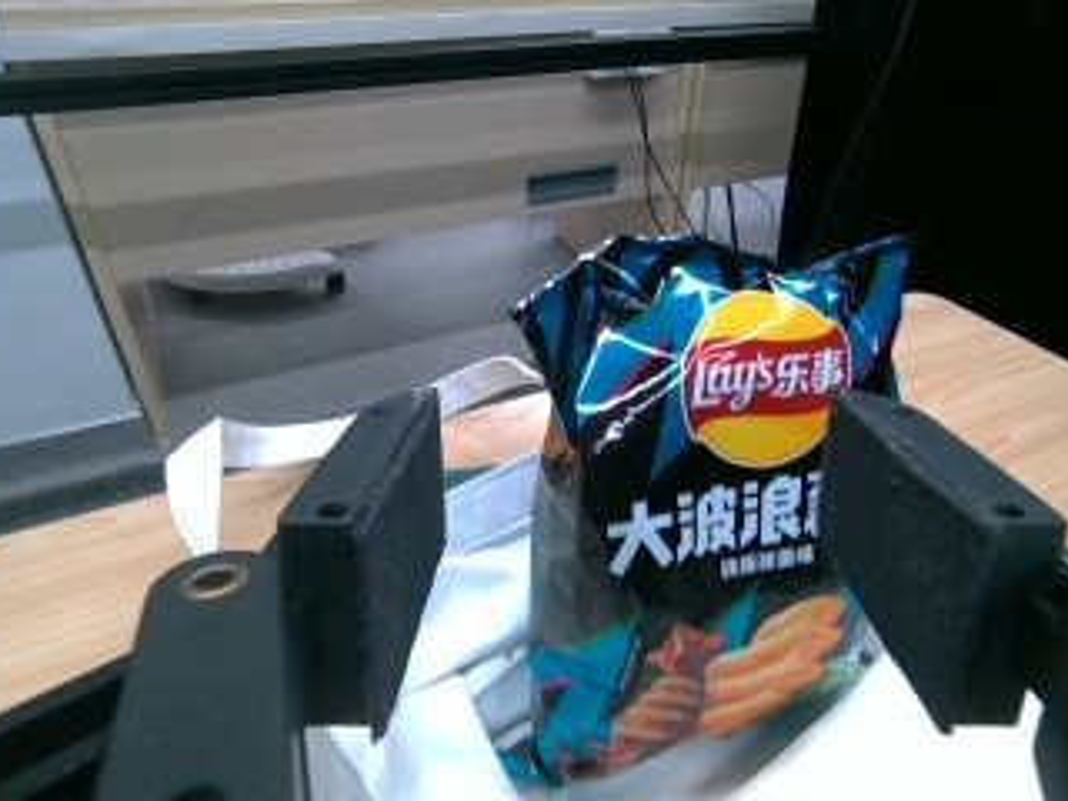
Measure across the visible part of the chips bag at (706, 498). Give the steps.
Physical size ≈ 17.0 cm
Endpoints: (705, 737), (709, 243)
Size in the image = √((709 − 705)² + (737 − 243)²) = 494 px
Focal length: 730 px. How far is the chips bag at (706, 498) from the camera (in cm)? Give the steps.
Distance = focal length × physical size / size in the image = 730 × 17.0 / 494 = 25.1 cm
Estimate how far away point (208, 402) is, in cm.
151.1
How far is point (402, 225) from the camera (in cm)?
141.0
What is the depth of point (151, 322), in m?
1.609
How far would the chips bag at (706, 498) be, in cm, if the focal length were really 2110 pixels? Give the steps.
Distance = focal length × physical size / size in the image = 2110 × 17.0 / 494 = 72.6 cm
